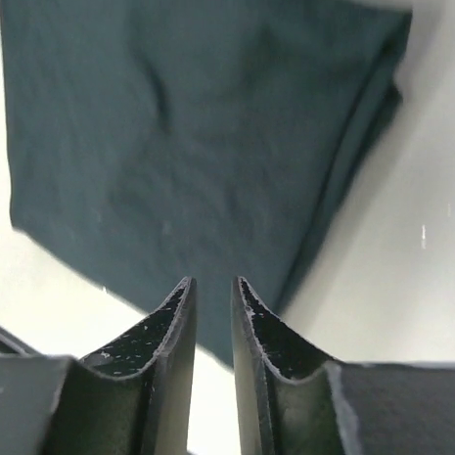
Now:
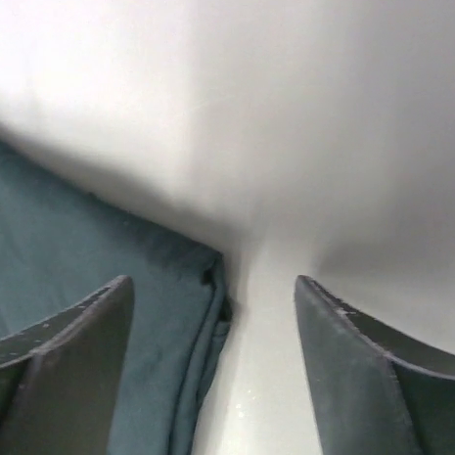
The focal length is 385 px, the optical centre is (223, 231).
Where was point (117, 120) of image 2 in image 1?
out of view
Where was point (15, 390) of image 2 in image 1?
on the gripper
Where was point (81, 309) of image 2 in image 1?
on the gripper
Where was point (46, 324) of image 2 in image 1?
on the gripper
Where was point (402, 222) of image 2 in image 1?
out of view
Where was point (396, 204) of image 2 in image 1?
out of view
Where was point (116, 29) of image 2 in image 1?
out of view
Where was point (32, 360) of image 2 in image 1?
on the gripper
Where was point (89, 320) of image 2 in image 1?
on the gripper
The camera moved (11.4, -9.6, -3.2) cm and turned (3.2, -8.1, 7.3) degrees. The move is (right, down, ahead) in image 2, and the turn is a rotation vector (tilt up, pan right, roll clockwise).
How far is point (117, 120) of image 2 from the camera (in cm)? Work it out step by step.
In image 1: out of view, so can't triangulate
Depth ≈ 19.0 cm
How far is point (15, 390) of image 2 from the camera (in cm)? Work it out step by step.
In image 1: it moves with the camera, so can't triangulate
Depth ≈ 6.3 cm
